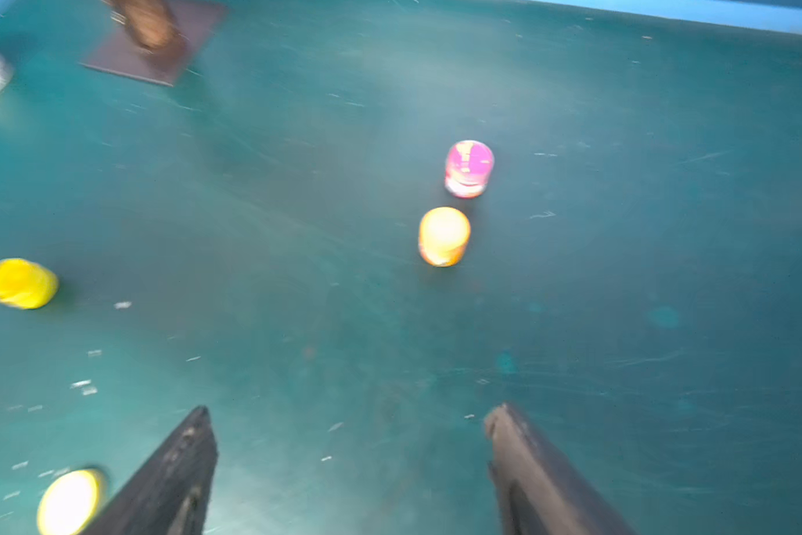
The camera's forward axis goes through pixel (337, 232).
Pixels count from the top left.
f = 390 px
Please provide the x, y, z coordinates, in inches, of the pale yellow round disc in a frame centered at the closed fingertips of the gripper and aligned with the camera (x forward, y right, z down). 6.6, -7.3, 5.3
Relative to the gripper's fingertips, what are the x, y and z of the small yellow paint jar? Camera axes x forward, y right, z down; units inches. 9.0, -10.7, 0.2
